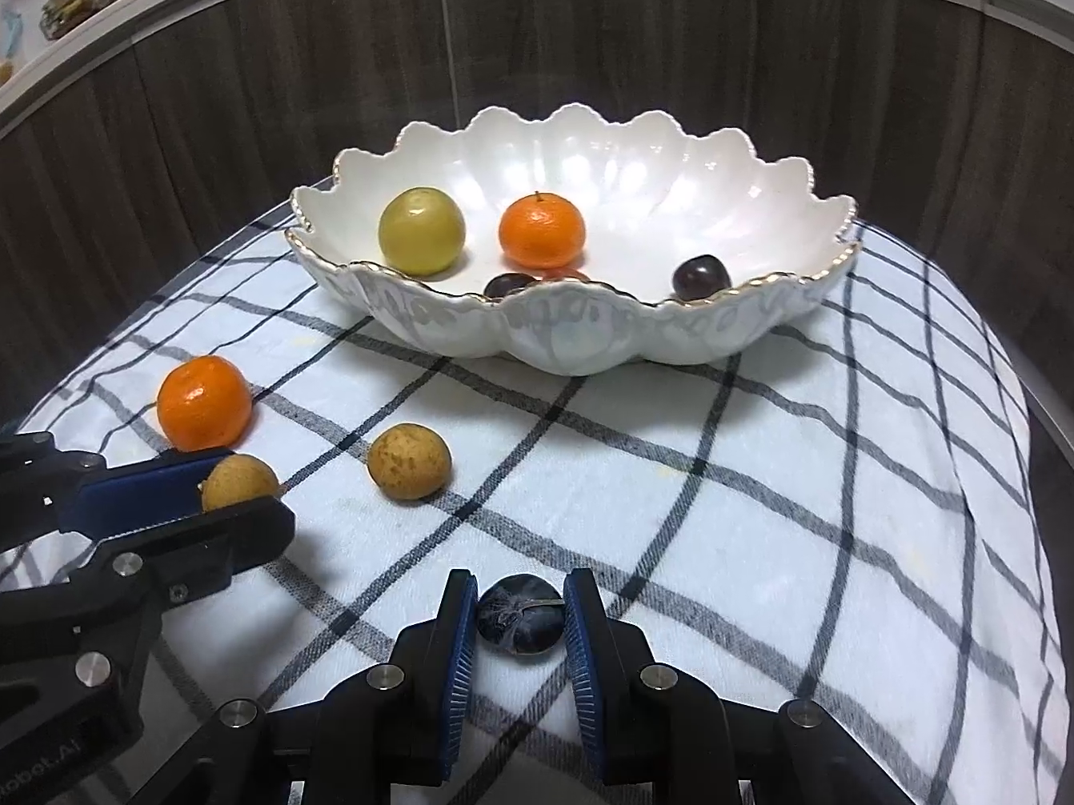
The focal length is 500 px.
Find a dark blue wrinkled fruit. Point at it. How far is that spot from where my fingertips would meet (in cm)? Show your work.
Where the fingertips would meet: at (523, 588), depth ≈ 12.9 cm
Dark blue wrinkled fruit: at (521, 614), depth ≈ 11.4 cm
Forward = object depth − fingertip depth = 11.4 − 12.9 = -1.5 cm
Right of the fingertips ≈ -0.1 cm
Down from the fingertips ≈ 0.2 cm
Straight-line distance = √(forward² + right² + down²) = √((-1.5)² + (-0.1)² + 0.2²) = 1.5 cm
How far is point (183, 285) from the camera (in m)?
0.297
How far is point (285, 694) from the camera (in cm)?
12.0
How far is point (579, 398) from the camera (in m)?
0.195
